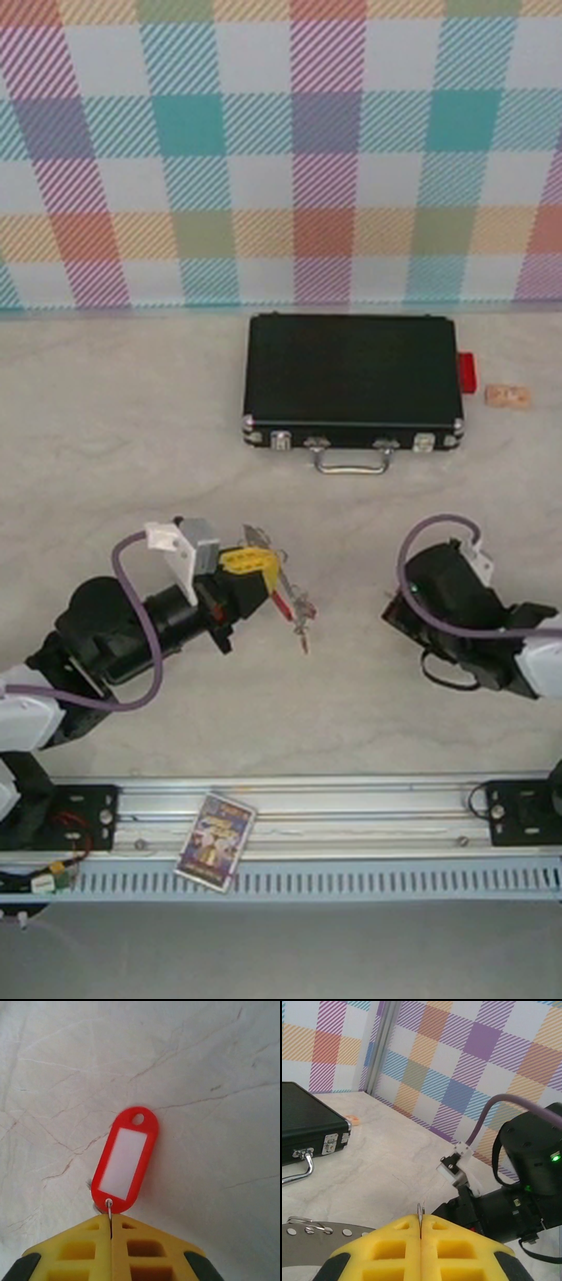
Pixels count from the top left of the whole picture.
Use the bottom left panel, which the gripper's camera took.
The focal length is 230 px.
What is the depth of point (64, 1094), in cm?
13.2
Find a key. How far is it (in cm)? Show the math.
Pixel: (125, 1158)
Endpoints: (102, 1152), (147, 1168)
Span in the image = √((147 − 102)² + (1168 − 1152)²) = 48 px
Physical span ≈ 2.2 cm
Distance from the camera = focal length × physical span / span in the image = 230 × 2.2 / 48 = 10.5 cm
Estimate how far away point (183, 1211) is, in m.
0.098
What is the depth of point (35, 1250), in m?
0.065
